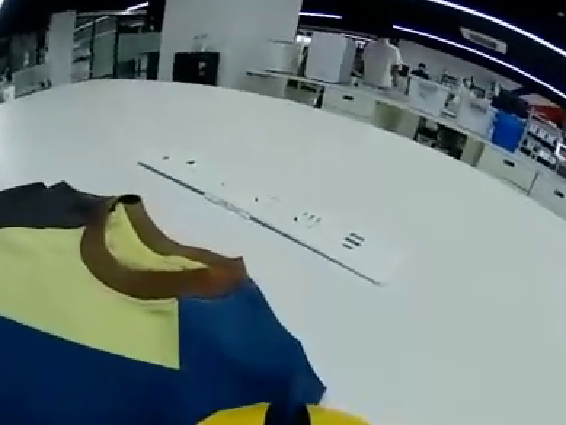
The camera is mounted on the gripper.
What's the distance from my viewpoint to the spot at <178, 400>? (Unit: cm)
10.5

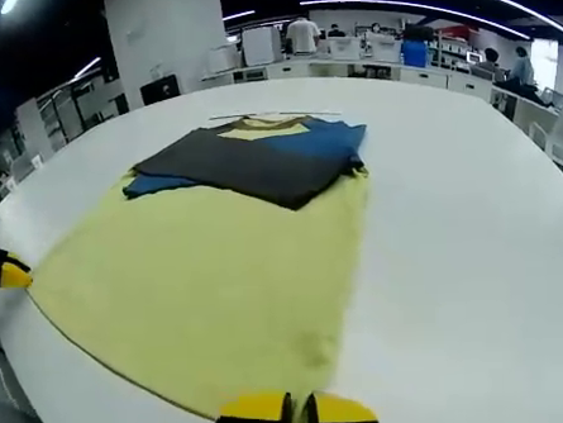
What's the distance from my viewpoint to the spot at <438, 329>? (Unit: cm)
11.8

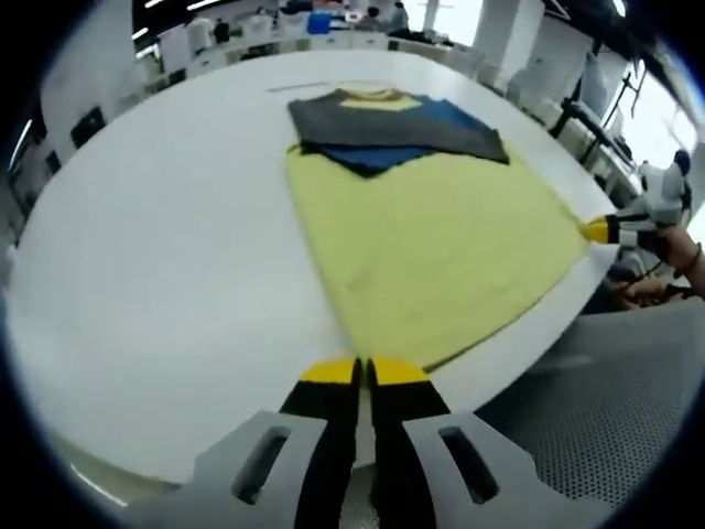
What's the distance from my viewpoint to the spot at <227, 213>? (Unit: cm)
18.7

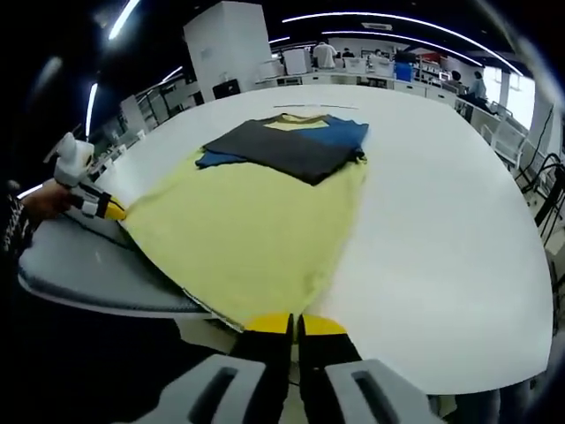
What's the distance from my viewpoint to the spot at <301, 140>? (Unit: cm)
29.2

